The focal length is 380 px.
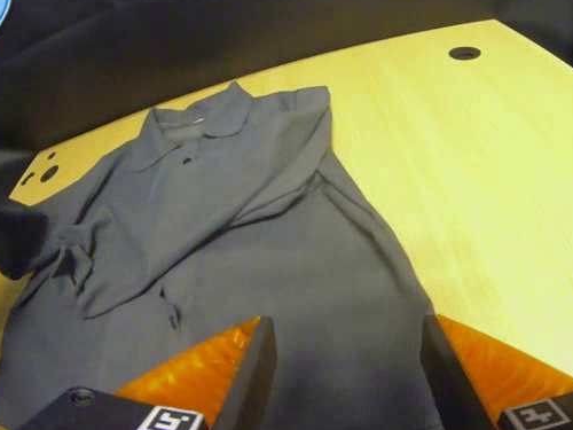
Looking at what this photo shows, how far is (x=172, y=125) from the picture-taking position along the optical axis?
1.918 ft

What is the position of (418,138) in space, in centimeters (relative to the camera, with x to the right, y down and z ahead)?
(15.1, -9.8, 39.1)

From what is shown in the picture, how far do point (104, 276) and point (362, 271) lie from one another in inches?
11.00

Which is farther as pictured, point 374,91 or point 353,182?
point 374,91

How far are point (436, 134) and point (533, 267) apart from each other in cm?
21.5

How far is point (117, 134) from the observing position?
654mm

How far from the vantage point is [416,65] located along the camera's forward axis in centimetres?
50.4

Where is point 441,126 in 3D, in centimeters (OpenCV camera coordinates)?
(18.2, -11.5, 39.2)

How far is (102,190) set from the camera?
1.750 feet

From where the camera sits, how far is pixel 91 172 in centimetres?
56.6

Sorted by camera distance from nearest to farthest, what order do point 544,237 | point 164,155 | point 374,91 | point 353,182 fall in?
point 544,237
point 353,182
point 374,91
point 164,155

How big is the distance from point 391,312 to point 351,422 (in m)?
0.100

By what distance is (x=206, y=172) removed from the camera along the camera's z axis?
1.358ft

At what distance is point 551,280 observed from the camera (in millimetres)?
227

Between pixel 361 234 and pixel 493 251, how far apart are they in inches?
4.61

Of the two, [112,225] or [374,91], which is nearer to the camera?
[112,225]

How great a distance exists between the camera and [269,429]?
0.732 ft

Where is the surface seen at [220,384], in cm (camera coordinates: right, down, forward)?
(-2.3, 6.2, 10.6)

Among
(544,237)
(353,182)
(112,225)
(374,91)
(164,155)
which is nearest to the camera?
(544,237)

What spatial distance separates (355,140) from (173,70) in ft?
1.287

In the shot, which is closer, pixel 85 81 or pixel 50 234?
pixel 50 234

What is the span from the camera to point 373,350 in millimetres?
246

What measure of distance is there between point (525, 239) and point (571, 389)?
0.225 metres
